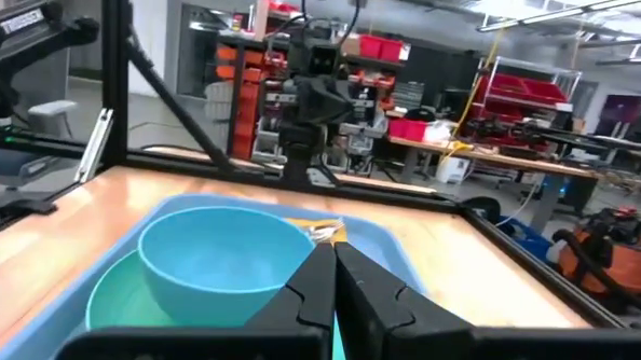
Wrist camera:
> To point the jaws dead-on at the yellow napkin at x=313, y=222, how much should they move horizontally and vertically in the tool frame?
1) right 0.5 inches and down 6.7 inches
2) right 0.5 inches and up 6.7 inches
1) right 0.5 inches and down 6.7 inches
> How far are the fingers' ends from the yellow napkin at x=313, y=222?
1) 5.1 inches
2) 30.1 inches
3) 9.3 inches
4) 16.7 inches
4) 16.7 inches
